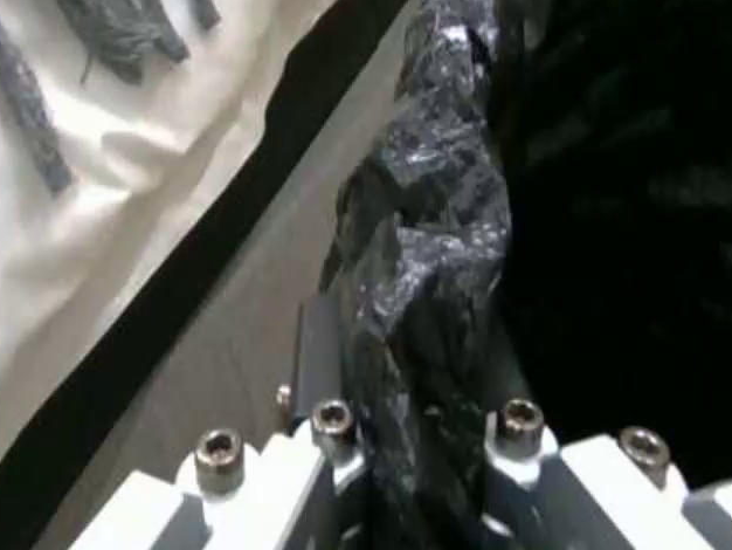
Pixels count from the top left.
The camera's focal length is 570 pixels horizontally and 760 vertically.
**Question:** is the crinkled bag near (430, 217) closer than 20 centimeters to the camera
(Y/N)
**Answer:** Y.

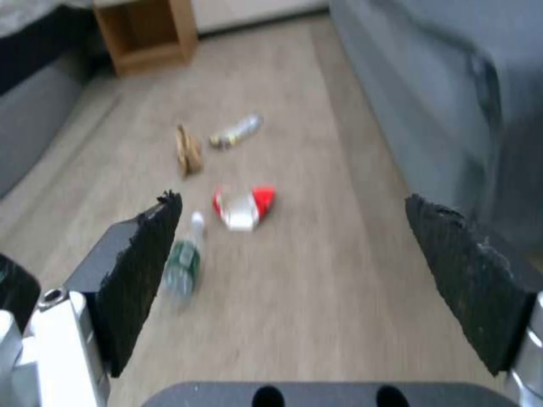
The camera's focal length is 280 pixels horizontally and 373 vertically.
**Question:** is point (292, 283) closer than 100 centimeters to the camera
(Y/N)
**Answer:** Y.

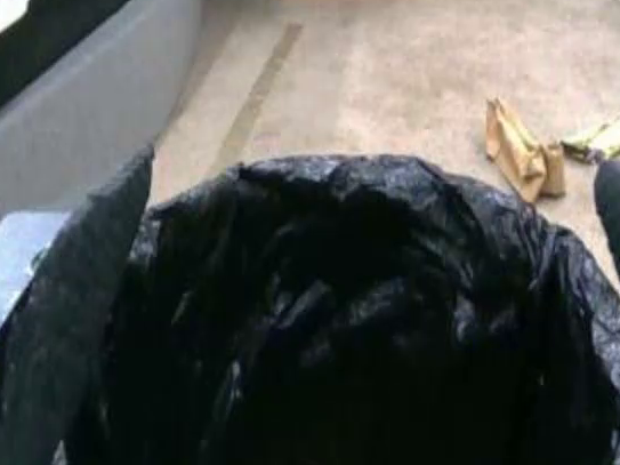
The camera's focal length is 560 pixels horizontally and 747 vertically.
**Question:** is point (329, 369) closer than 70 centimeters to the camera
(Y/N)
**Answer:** Y.

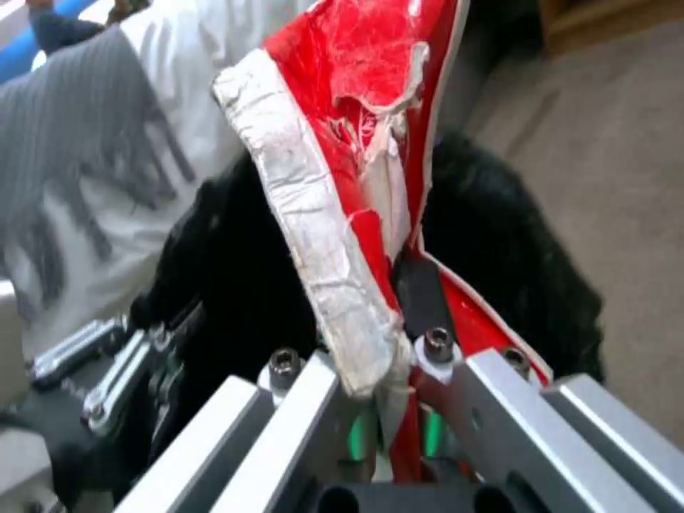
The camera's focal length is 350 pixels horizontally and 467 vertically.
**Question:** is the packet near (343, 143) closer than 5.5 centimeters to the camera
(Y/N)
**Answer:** N.

